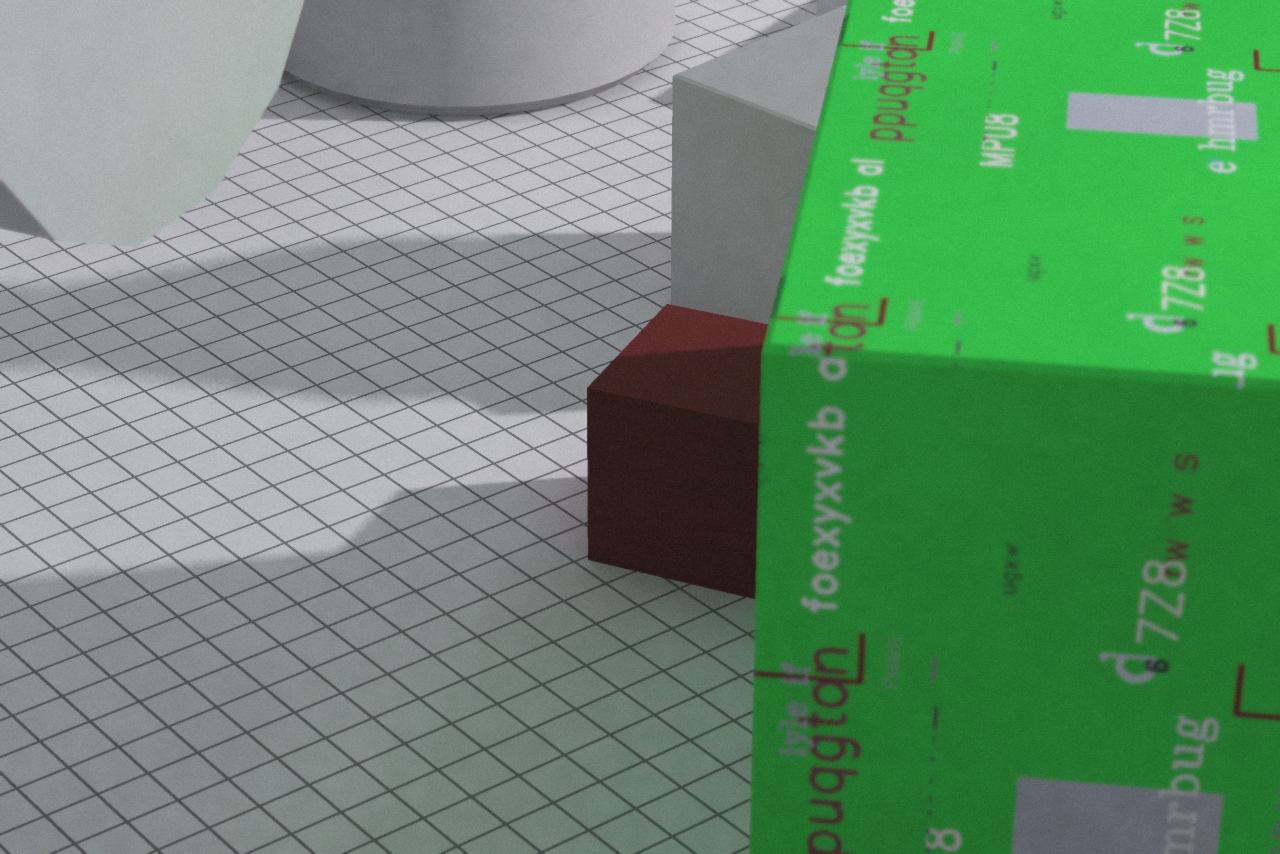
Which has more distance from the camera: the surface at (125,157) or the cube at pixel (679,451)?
The cube at pixel (679,451)
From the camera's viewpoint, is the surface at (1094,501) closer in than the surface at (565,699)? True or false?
True
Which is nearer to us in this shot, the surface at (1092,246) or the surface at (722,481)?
The surface at (1092,246)
